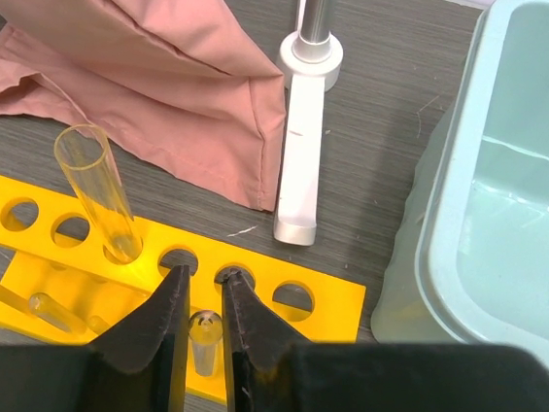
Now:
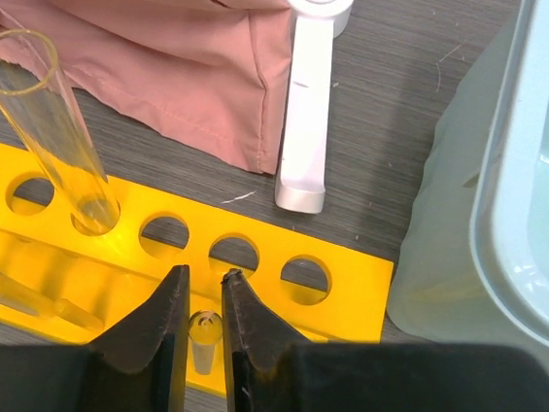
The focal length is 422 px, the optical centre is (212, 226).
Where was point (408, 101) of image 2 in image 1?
[392, 146]
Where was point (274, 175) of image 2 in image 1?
[272, 212]
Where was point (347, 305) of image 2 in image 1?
[327, 322]
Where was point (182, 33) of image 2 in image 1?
[193, 94]
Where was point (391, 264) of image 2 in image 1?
[364, 289]
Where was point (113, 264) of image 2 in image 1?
[135, 287]
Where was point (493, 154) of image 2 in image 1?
[434, 201]
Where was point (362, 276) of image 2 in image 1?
[341, 299]
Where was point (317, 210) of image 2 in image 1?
[309, 242]
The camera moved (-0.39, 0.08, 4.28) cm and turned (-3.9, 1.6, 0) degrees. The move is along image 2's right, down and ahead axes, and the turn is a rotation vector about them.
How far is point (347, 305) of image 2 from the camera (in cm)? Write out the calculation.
Same point in image 1: (327, 322)
Lens distortion: small
Corrected for the turn = (327, 322) rotated by (3.9, -1.6, 0) degrees = (313, 292)
Disparity in x = 313 − 347 = -34 px
Pixels from centre = 313 − 212 = 101 px
Depth = (focal length × move right − pixels from centre × move ahead) ÷ disparity = (422 × (-0.39) − 101 × 4.28) ÷ (-34) = (-164.58 − 432.28) ÷ (-34) = -596.86 ÷ (-34) = 17.6 cm
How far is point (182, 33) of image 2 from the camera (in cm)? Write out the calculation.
Same point in image 1: (193, 94)
Lens distortion: small
Corrected for the turn = (193, 94) rotated by (3.9, -1.6, 0) degrees = (181, 61)
Disparity in y = 61 − 33 = 28 px
Pixels from centre = 61 − 226 = -165 px
Depth = (focal length × move down − pixels from centre × move ahead) ÷ disparity = (422 × 0.08 − (-165) × 4.28) ÷ 28 = (33.76 − (-706.2)) ÷ 28 = 739.96 ÷ 28 = 26.4 cm
